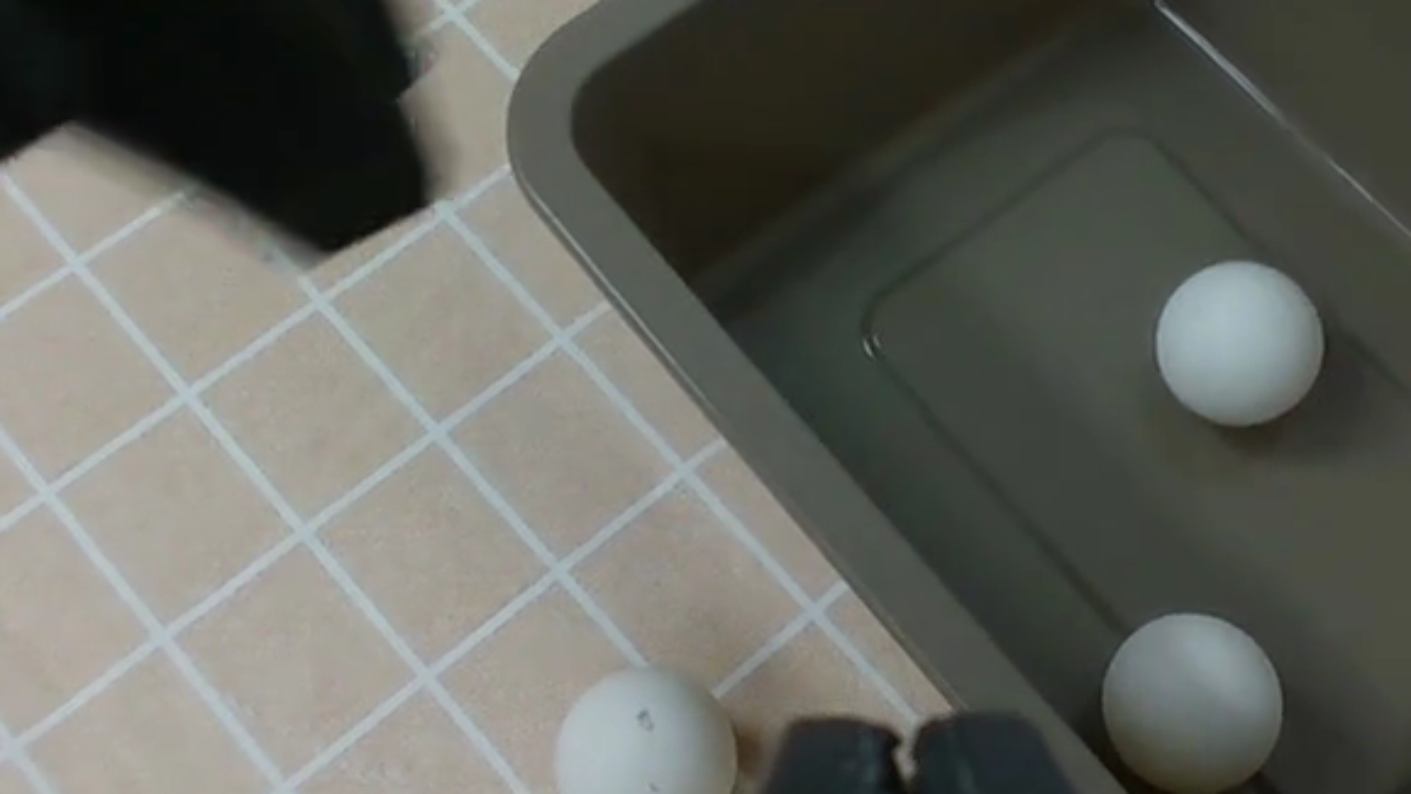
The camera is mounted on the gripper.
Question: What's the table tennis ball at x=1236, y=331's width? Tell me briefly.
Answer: Around 4.0 centimetres across.

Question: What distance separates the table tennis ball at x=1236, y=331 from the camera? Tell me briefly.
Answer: Somewhere near 53.3 centimetres.

